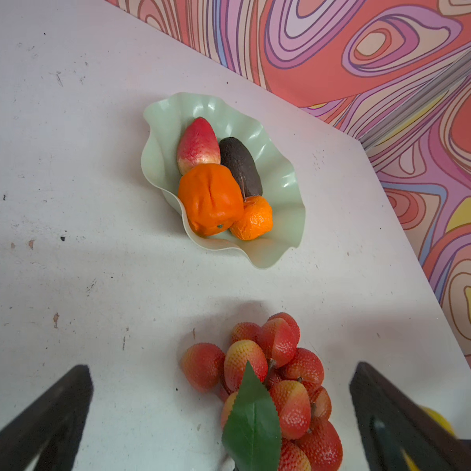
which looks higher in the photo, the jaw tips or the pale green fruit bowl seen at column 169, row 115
The pale green fruit bowl seen at column 169, row 115
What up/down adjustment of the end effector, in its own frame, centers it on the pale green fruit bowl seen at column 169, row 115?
Up by 6.3 cm
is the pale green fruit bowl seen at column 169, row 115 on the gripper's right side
Nope
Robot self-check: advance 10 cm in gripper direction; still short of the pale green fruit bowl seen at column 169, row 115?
Yep
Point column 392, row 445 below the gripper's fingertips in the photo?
Yep
